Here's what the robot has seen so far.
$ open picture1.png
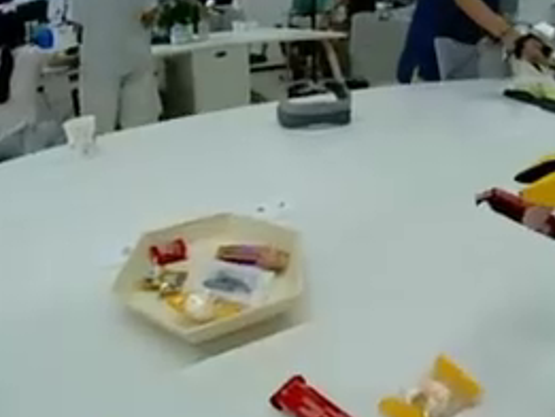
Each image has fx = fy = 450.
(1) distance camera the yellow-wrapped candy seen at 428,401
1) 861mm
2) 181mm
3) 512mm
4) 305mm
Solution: 4
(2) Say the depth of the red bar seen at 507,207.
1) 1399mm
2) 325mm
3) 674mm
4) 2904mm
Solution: 2
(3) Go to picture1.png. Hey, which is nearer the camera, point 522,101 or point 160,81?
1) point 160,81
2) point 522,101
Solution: 2
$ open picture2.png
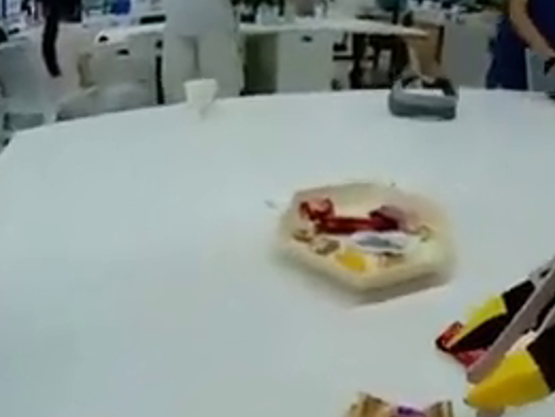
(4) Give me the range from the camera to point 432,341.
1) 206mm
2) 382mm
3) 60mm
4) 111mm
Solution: 2
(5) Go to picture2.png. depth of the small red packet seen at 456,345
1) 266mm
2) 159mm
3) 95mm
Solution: 1
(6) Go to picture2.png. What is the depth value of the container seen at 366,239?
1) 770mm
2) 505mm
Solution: 2
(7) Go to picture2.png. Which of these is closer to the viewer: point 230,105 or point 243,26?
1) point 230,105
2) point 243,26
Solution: 1
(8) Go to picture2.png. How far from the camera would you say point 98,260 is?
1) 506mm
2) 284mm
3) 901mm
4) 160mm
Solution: 1
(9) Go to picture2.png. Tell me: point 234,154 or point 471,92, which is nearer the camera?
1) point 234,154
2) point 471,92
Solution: 1
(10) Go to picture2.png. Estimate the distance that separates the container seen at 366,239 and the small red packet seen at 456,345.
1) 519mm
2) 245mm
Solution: 2
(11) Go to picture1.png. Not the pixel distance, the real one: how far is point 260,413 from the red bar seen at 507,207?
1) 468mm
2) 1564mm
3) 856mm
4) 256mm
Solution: 4
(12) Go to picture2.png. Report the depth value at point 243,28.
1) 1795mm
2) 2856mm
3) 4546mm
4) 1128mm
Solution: 2
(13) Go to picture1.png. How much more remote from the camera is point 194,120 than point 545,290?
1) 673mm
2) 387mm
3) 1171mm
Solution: 1
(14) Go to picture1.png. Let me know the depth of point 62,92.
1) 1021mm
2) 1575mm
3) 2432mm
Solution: 3
